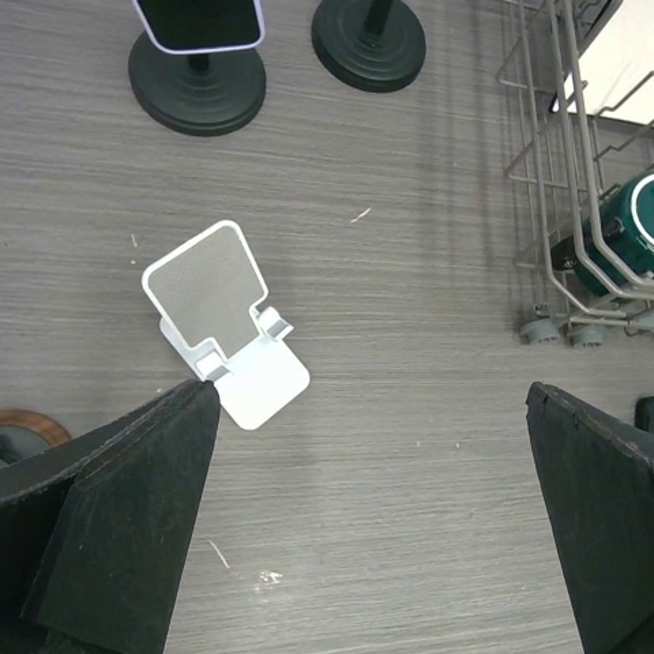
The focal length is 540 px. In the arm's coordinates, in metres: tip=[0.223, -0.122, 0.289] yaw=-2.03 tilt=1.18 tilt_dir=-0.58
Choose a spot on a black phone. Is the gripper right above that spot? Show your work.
Black phone: at (181, 26)
Going straight down, the gripper lands at: (276, 455)
Offset right in the picture: about -0.086 m
Offset up in the picture: about 0.260 m
Picture right, in the arm's axes = (cos(yaw), sin(yaw)) = (cos(-2.03), sin(-2.03)) = (-0.443, -0.896)
Picture up, in the arm's axes = (-sin(yaw), cos(yaw)) = (0.896, -0.443)
Move = offset right * picture right + offset up * picture up = -0.086 * (-0.443, -0.896) + 0.260 * (0.896, -0.443) = (0.271, -0.038) m
Target = tip + move = (0.223, -0.122) + (0.271, -0.038) = (0.494, -0.160) m
Distance to move = sqrt(0.271^2 + (-0.038)^2) = 0.274 m
Lined up (within 0.02 m)? 0.274 >= 0.02, so no
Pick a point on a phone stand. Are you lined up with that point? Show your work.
Phone stand: at (206, 286)
Going straight down, the gripper lands at: (276, 455)
Offset right in the picture: about -0.056 m
Offset up in the picture: about 0.091 m
Picture right, in the arm's axes = (cos(yaw), sin(yaw)) = (cos(-2.03), sin(-2.03)) = (-0.443, -0.896)
Picture up, in the arm's axes = (-sin(yaw), cos(yaw)) = (0.896, -0.443)
Move = offset right * picture right + offset up * picture up = -0.056 * (-0.443, -0.896) + 0.091 * (0.896, -0.443) = (0.106, 0.010) m
Target = tip + move = (0.223, -0.122) + (0.106, 0.010) = (0.329, -0.112) m
Distance to move = sqrt(0.106^2 + 0.010^2) = 0.106 m
Lined up (within 0.02 m)? 0.106 >= 0.02, so no
